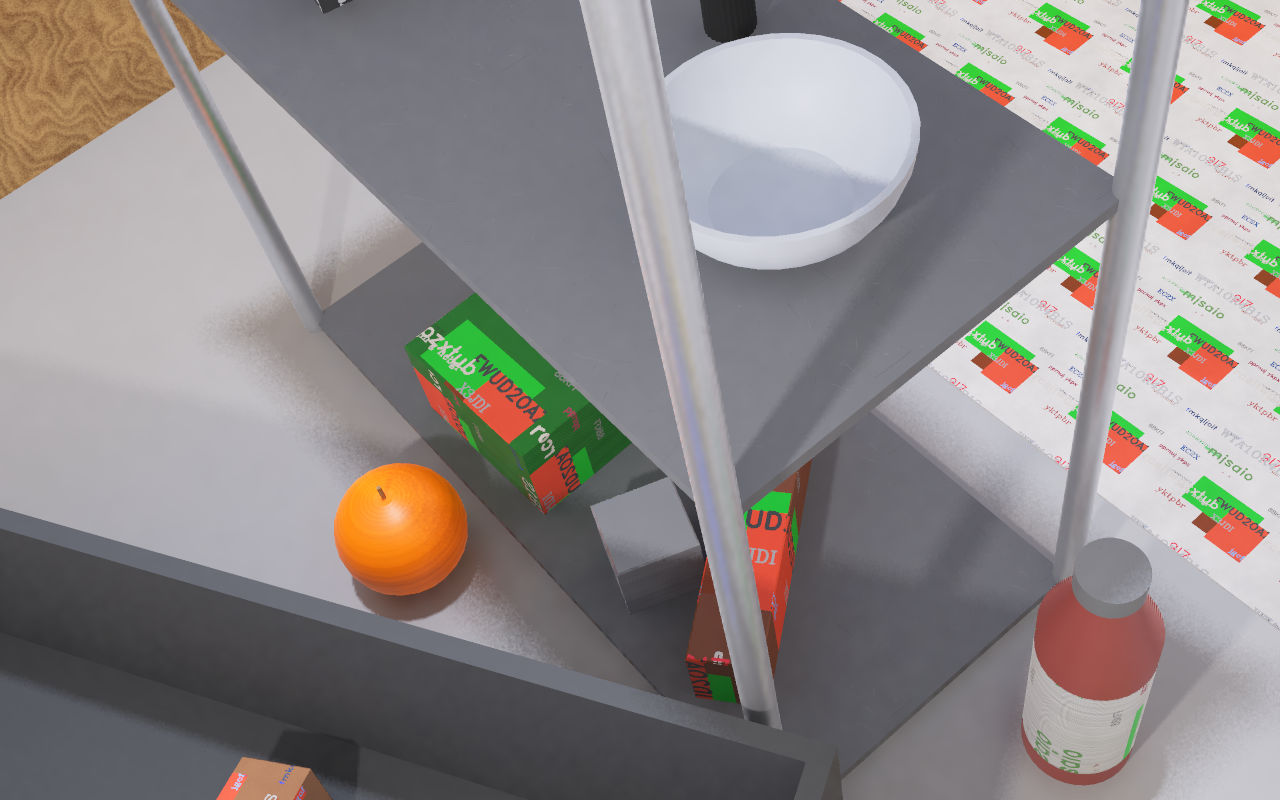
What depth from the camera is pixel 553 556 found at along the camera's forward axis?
83.5 centimetres

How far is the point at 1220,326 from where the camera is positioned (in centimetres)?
197.6

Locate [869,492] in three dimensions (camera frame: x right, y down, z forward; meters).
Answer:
(0.126, 0.051, 0.829)

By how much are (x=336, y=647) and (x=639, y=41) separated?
416 millimetres

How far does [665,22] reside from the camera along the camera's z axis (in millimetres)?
633

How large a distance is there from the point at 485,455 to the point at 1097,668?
14.96 inches

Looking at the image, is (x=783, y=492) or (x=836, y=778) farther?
(x=783, y=492)

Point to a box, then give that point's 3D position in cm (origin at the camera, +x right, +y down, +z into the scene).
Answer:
(512, 404), at (-6.9, 0.2, 82.1)

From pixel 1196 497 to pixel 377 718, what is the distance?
4.485 feet

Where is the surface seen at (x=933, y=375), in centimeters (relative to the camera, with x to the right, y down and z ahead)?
(17.0, -1.4, 87.5)

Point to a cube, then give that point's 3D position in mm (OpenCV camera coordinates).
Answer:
(650,544), at (5, 74, 778)

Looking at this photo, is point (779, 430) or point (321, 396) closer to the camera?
point (779, 430)

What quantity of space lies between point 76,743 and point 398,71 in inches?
16.59

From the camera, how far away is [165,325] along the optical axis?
986mm

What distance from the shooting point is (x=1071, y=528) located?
732 millimetres

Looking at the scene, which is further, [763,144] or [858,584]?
[858,584]

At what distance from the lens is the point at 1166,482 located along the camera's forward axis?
185.8 centimetres

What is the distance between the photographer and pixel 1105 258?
573 mm

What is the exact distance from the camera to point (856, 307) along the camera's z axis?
0.53 metres
